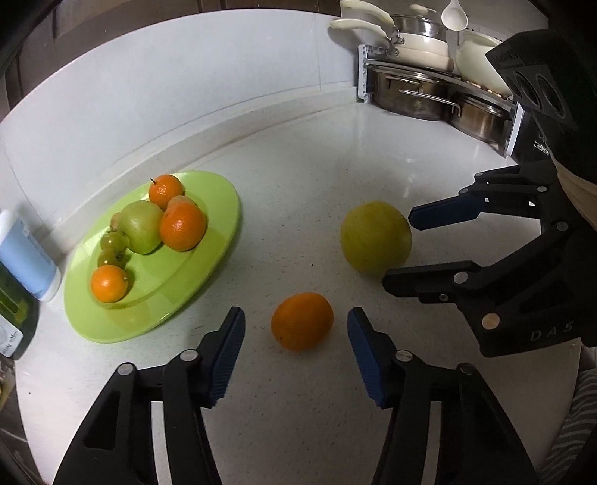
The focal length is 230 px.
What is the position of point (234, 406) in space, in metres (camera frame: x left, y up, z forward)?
(0.036, -0.089, 0.109)

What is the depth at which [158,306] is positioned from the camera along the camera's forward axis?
13.8 cm

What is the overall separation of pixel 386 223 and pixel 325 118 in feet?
1.208

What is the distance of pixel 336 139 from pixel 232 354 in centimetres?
33.5

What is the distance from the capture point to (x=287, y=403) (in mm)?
109

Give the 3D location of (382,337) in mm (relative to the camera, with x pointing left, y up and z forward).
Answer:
(-35, -34, 84)

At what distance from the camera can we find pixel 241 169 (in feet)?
0.921

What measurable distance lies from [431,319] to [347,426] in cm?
8.8

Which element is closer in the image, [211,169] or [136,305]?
[136,305]

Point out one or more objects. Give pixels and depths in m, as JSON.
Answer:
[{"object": "orange", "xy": [300, 321], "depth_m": 0.116}, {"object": "plate", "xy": [205, 274], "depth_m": 0.149}]

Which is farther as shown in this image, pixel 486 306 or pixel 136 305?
pixel 136 305

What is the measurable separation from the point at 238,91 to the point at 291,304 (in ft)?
1.215

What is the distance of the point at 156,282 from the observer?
0.166m

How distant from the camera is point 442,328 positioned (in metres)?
0.127

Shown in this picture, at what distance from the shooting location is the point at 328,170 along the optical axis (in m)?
0.260

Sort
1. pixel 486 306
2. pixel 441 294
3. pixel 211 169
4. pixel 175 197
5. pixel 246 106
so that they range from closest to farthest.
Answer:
1. pixel 486 306
2. pixel 441 294
3. pixel 175 197
4. pixel 211 169
5. pixel 246 106

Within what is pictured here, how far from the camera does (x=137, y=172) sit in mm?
262

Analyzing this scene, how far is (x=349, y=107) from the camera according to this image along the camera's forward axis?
464 millimetres
